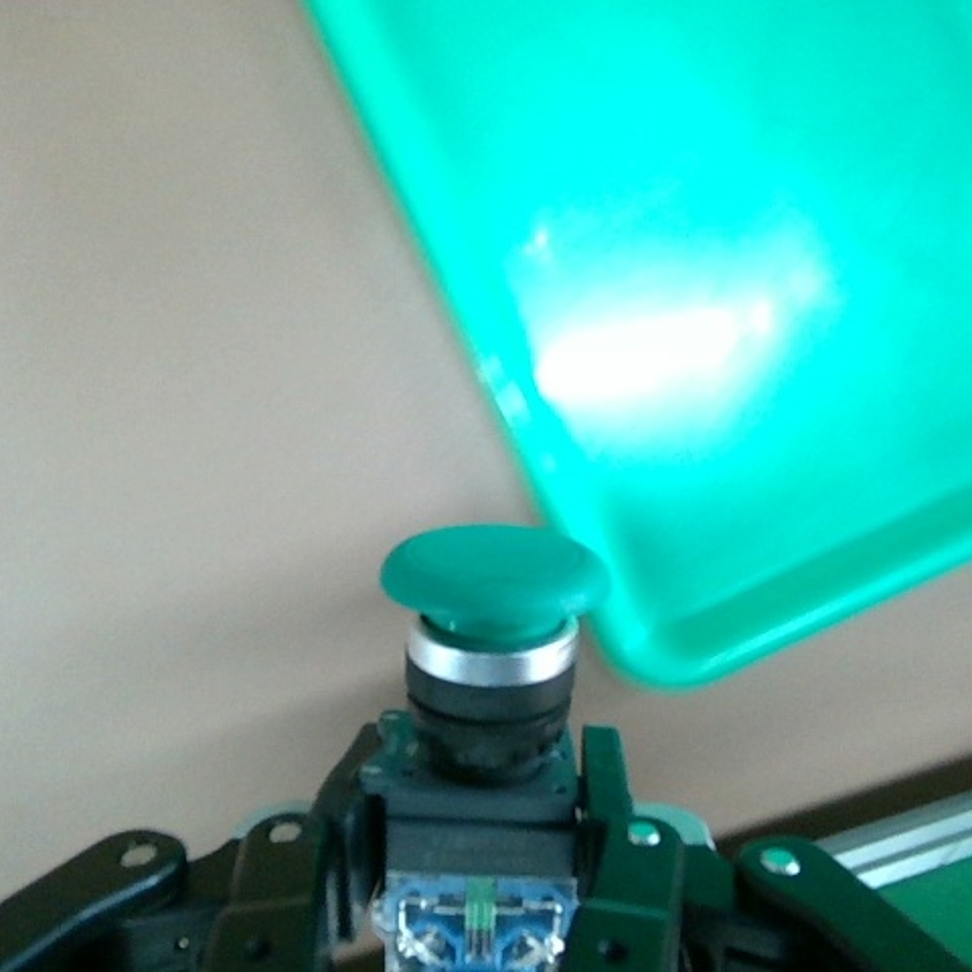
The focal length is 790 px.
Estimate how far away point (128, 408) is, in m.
0.303
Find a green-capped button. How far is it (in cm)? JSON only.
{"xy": [495, 586], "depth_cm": 13.4}
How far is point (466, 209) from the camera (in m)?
0.300
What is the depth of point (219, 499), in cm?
30.4
